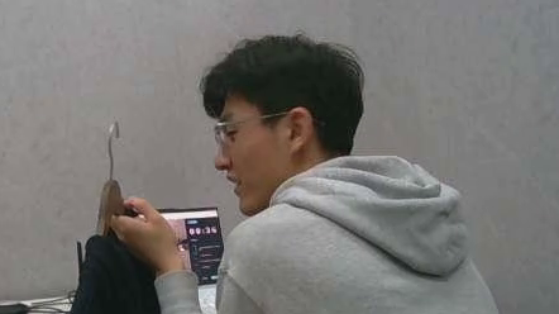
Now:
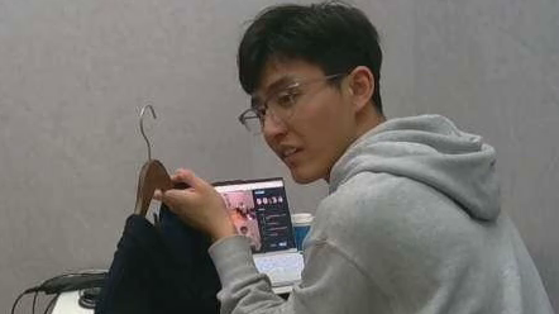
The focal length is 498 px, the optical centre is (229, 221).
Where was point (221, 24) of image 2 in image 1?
[160, 46]
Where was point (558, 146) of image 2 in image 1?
[487, 189]
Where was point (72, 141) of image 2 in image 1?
out of view
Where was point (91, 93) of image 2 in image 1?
[15, 108]
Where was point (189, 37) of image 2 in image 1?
[124, 56]
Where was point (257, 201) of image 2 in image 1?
[189, 232]
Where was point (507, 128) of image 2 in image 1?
[439, 168]
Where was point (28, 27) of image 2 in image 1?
out of view
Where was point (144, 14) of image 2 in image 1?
[78, 29]
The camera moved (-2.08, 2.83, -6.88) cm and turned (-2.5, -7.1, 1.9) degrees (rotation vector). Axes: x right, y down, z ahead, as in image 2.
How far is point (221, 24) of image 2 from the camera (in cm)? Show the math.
Match in image 1: (160, 46)
Lens distortion: small
Corrected for the turn = (160, 46) rotated by (2.5, 7.1, -1.9) degrees = (215, 25)
Disparity in x = 215 - 221 = -6 px, too small to triangulate
Depth by eye ≈ 163.5 cm
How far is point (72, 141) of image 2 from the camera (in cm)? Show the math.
Match in image 1: out of view, so can't triangulate
Depth by eye ≈ 157.8 cm
